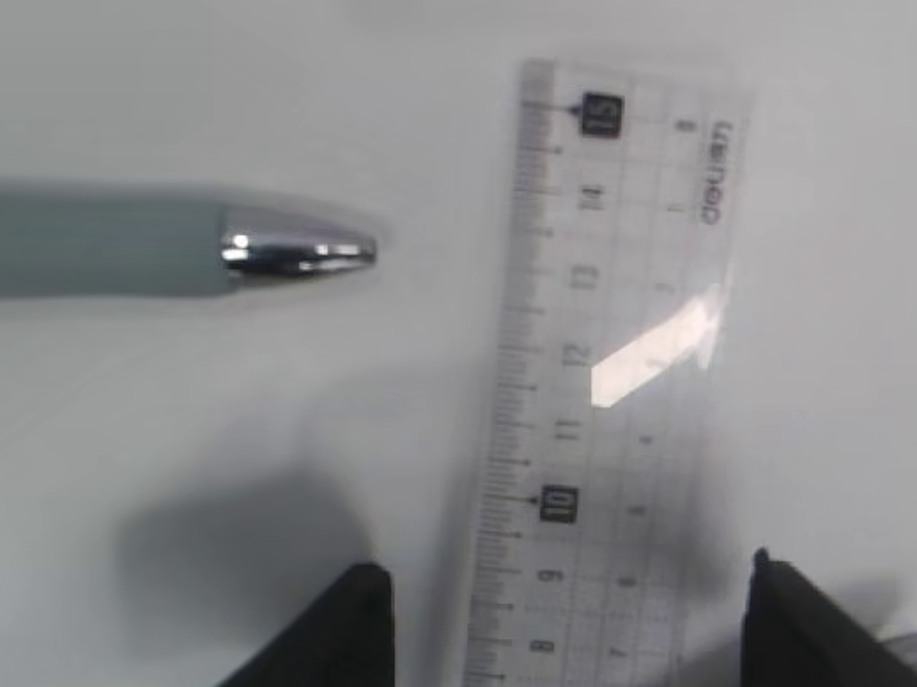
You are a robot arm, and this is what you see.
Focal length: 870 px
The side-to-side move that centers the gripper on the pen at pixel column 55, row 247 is 5.6cm left.
